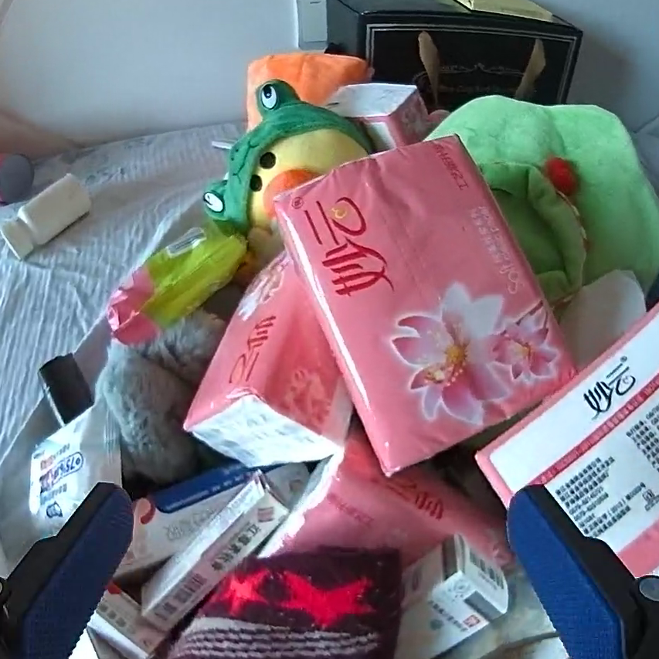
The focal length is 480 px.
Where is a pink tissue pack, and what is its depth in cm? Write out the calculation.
Position in the image: (439, 327)
Endpoints: (364, 158), (484, 428)
Size in pixels = √((484 − 364)² + (428 − 158)²) = 295 px
True size ≈ 11.0 cm
Depth = focal length × true size / size in pixels = 480 × 11.0 / 295 = 17.9 cm
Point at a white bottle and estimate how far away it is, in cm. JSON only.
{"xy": [45, 215], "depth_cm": 42.7}
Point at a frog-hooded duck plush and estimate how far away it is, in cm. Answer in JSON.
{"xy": [298, 142], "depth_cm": 31.5}
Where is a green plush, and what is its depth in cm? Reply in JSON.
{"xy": [620, 229], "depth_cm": 21.5}
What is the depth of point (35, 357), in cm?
36.7
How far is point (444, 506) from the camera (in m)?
0.198
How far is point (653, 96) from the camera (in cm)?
55.2
